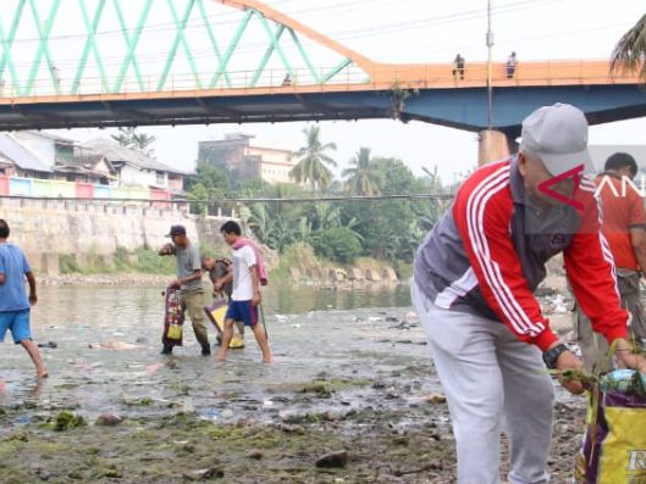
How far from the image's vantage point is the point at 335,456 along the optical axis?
573cm

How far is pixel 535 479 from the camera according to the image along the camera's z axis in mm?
4157

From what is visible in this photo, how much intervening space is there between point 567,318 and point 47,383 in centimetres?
1012

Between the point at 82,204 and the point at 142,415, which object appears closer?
the point at 142,415

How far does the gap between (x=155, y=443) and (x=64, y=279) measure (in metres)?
48.5

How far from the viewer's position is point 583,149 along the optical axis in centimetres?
362

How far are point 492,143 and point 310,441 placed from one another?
108ft

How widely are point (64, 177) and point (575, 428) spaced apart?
71546 millimetres

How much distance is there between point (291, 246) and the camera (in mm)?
69754

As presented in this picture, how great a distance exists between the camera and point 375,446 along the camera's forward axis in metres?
6.53

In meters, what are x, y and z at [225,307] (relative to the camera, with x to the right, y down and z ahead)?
(-1.14, 0.77, 13.29)

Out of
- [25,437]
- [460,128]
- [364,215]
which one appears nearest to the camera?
[25,437]

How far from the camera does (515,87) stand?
128 feet

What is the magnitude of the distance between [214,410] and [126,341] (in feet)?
23.8

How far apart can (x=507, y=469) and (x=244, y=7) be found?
5495cm

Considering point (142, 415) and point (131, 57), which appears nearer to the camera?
point (142, 415)

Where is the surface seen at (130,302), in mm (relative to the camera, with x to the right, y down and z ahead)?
(-5300, 1669, 31195)

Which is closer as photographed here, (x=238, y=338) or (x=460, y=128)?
(x=238, y=338)

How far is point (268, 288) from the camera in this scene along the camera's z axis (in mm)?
50804

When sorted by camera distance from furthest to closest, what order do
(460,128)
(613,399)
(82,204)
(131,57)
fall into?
(82,204), (131,57), (460,128), (613,399)

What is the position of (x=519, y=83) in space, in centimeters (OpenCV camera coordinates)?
(671, -543, 3873)

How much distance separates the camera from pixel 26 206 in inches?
2318

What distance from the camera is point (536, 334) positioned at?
12.0ft
